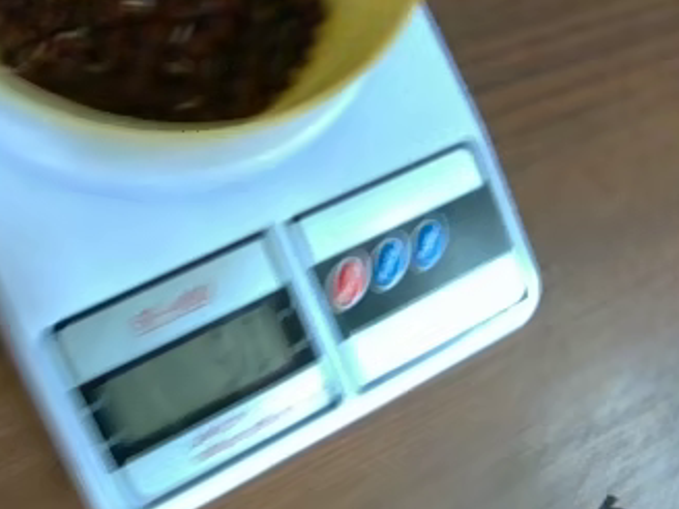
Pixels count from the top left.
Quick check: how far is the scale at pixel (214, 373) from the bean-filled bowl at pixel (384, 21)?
10.0 centimetres
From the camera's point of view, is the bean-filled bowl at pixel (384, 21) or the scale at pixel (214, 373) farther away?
the scale
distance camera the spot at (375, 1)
15.9 centimetres
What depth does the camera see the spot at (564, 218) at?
25.2 centimetres
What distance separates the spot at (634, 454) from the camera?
24.6 centimetres
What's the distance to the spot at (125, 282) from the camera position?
17.4 centimetres
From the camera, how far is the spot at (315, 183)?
19.7 centimetres
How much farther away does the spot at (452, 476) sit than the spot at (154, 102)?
6.2 centimetres
